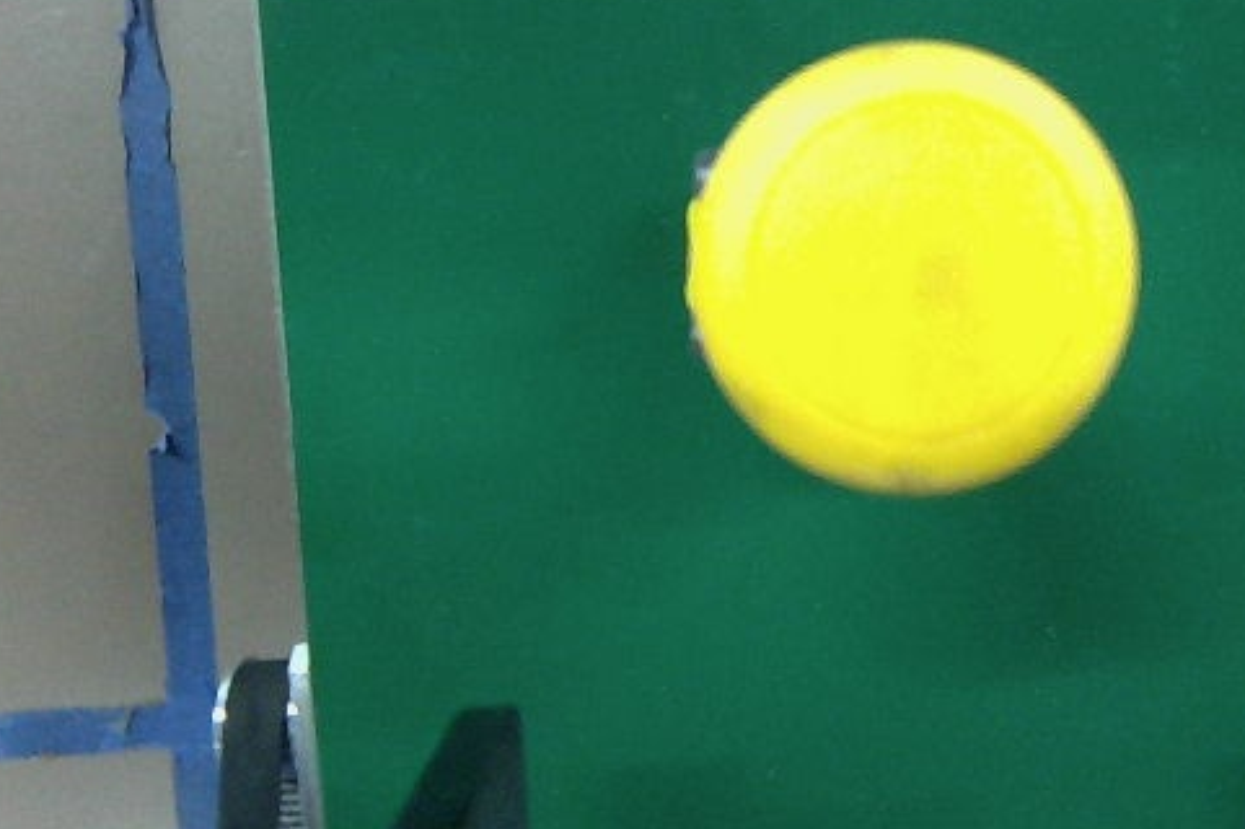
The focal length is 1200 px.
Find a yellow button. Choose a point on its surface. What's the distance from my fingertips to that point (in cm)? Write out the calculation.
Where the fingertips would meet: at (881, 730), depth ≈ 16.0 cm
Yellow button: at (909, 291), depth ≈ 13.6 cm
Forward = object depth − fingertip depth = 13.6 − 16.0 = -2.4 cm
Right of the fingertips ≈ 0.1 cm
Down from the fingertips ≈ -5.8 cm
Total distance = √(forward² + right² + down²) = √((-2.4)² + 0.1² + (-5.8)²) = 6.3 cm
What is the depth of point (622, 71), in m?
0.170
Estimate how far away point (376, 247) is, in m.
0.168
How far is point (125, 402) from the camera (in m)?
0.240
